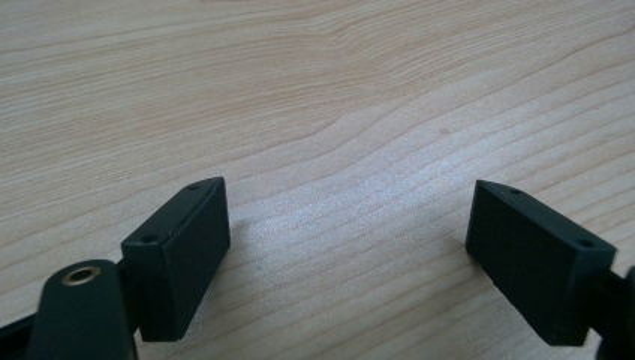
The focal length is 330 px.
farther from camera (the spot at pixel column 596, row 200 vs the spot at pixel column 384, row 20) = spot at pixel column 384, row 20
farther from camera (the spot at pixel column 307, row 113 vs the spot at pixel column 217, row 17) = spot at pixel column 217, row 17
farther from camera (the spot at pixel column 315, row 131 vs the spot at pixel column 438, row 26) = spot at pixel column 438, row 26
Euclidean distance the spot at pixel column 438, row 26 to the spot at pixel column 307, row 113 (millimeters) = 82
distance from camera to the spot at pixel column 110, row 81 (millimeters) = 140
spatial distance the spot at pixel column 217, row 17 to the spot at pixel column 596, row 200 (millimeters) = 179
